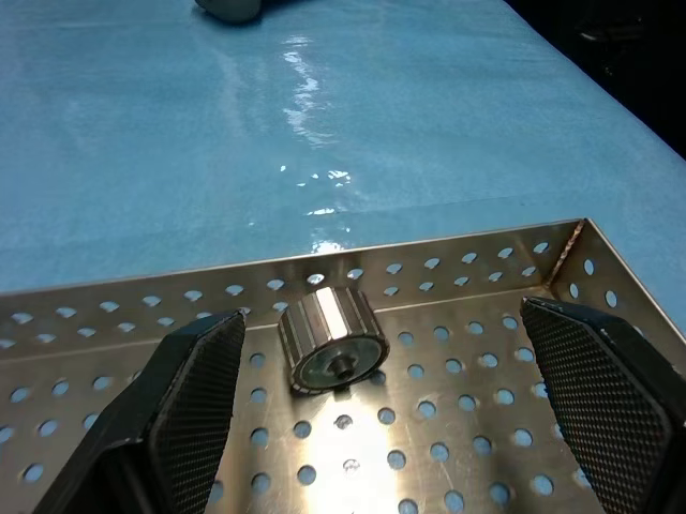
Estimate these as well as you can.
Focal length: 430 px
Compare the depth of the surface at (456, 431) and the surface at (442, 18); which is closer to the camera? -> the surface at (456, 431)
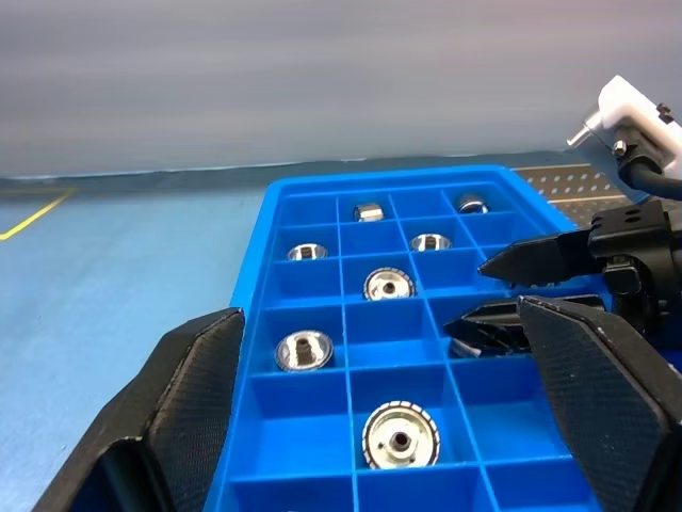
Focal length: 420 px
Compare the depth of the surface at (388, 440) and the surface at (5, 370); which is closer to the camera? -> the surface at (388, 440)
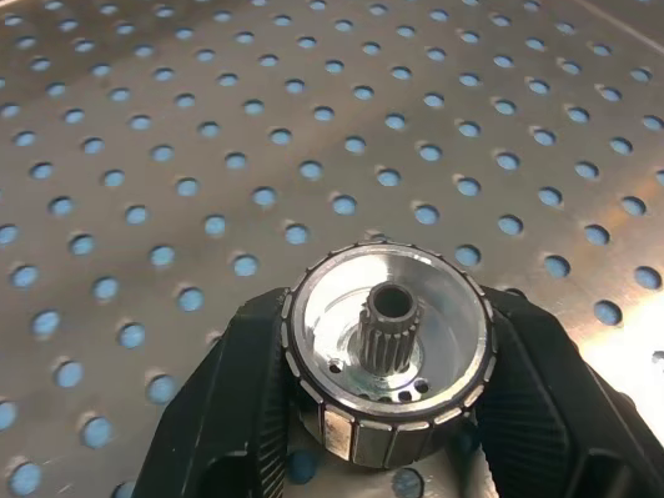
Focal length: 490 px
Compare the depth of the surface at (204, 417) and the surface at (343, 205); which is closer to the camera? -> the surface at (204, 417)
